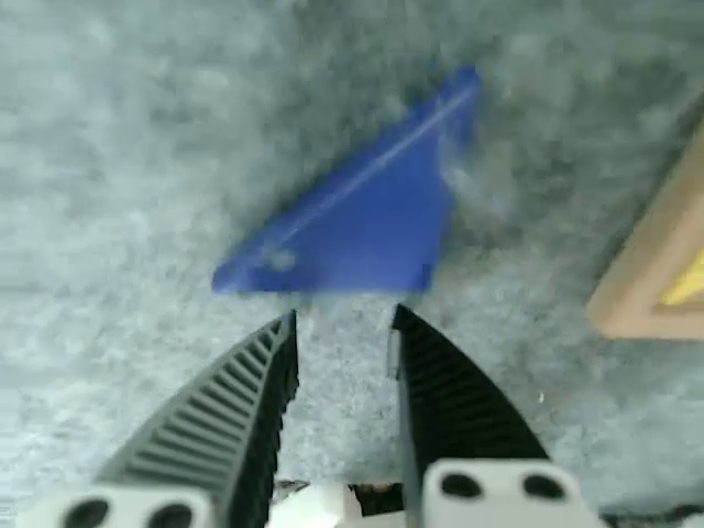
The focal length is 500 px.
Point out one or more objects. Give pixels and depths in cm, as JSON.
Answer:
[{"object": "dark blue triangle", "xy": [363, 210], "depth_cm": 11.0}]

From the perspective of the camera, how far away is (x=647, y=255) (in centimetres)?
11.8

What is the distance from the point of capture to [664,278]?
0.121 m

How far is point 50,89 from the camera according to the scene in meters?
0.089

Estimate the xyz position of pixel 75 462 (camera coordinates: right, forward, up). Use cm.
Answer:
(-8.9, 16.2, -6.3)

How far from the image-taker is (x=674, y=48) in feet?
0.312

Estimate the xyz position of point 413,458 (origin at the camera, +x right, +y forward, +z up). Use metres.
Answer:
(0.010, 0.083, -0.032)

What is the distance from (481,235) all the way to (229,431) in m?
0.071

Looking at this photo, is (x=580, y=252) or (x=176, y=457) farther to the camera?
(x=580, y=252)

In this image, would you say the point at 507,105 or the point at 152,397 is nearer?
the point at 507,105

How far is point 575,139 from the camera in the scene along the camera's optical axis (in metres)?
0.105

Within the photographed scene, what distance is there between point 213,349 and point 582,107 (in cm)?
10.5

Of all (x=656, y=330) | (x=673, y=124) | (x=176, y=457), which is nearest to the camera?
(x=176, y=457)

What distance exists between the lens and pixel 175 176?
0.102 m

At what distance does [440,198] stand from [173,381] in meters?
0.089

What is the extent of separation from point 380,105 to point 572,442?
0.153 m

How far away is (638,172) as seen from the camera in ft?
0.365

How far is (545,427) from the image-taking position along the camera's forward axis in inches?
6.99
